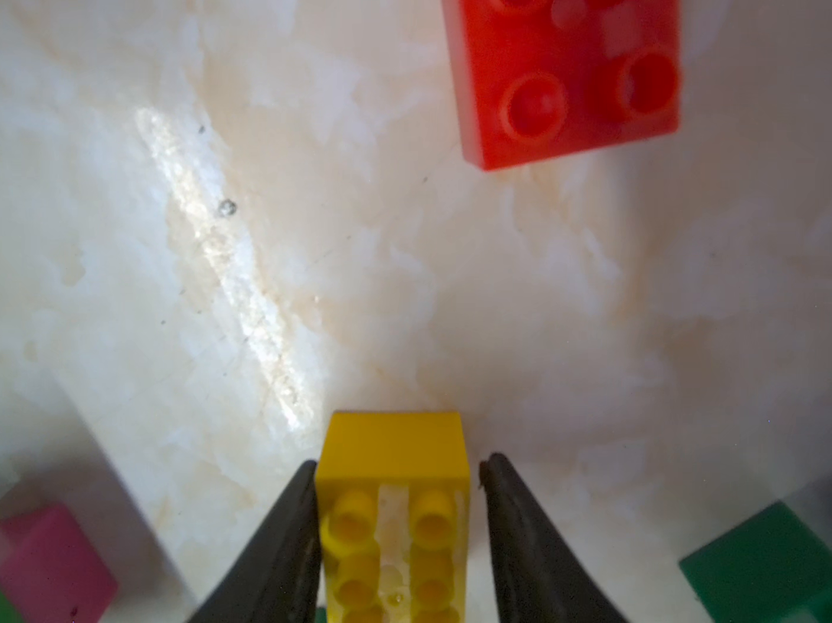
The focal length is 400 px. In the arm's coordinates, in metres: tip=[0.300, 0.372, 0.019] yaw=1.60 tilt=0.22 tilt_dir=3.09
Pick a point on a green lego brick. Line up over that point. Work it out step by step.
Green lego brick: at (766, 574)
Going straight down, the gripper lands at: (409, 486)
Error right in the picture: about 0.087 m
Error up in the picture: about -0.021 m
Picture right, in the arm's axes = (cos(yaw), sin(yaw)) = (cos(1.60), sin(1.60)) = (-0.029, 1.000)
Picture up, in the arm's axes = (-sin(yaw), cos(yaw)) = (-1.000, -0.029)
Move = error right * picture right + error up * picture up = 0.087 * (-0.029, 1.000) + (-0.021) * (-1.000, -0.029) = (0.018, 0.088) m
New position = tip + move = (0.300, 0.372) + (0.018, 0.088) = (0.318, 0.460) m
Distance to move = sqrt(0.018^2 + 0.088^2) = 0.090 m
Lined up before the move (within 0.02 m)? 0.090 >= 0.02, so no
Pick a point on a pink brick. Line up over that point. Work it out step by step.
Pink brick: at (34, 553)
Going straight down, the gripper lands at: (409, 486)
Error right in the picture: about -0.093 m
Error up in the picture: about -0.017 m
Picture right, in the arm's axes = (cos(yaw), sin(yaw)) = (cos(1.60), sin(1.60)) = (-0.029, 1.000)
Picture up, in the arm's axes = (-sin(yaw), cos(yaw)) = (-1.000, -0.029)
Move = error right * picture right + error up * picture up = -0.093 * (-0.029, 1.000) + (-0.017) * (-1.000, -0.029) = (0.020, -0.093) m
New position = tip + move = (0.300, 0.372) + (0.020, -0.093) = (0.320, 0.279) m
Distance to move = sqrt(0.020^2 + (-0.093)^2) = 0.095 m
Lined up before the move (within 0.02 m)? 0.095 >= 0.02, so no
